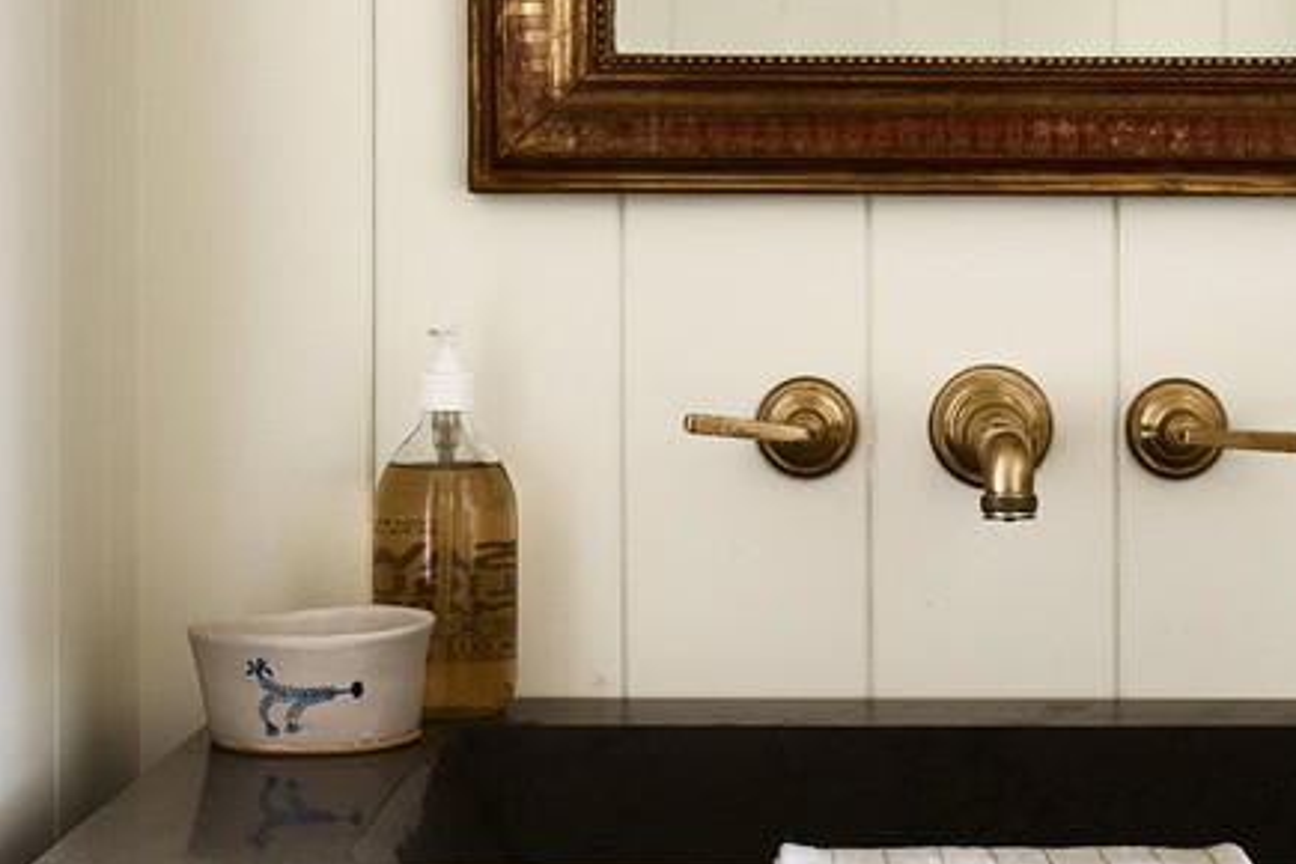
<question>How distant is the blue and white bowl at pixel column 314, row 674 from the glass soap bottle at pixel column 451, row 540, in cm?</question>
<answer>12.9</answer>
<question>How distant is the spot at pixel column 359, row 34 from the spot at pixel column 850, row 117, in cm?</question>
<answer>27.3</answer>
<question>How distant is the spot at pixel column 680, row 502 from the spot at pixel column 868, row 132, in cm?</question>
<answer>22.7</answer>
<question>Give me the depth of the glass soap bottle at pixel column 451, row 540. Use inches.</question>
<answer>69.8</answer>
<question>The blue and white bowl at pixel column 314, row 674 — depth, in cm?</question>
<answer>167.6</answer>
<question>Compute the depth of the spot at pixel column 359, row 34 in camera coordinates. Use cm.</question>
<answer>184.0</answer>
